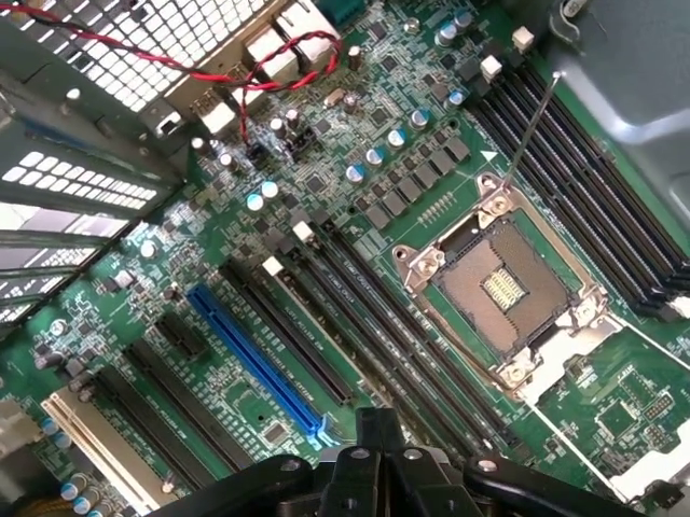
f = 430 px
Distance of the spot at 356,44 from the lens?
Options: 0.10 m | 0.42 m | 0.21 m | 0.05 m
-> 0.21 m
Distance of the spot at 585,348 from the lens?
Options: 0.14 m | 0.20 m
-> 0.20 m
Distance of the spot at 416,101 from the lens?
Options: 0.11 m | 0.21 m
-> 0.21 m
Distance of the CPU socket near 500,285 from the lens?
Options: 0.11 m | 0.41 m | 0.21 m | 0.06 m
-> 0.21 m
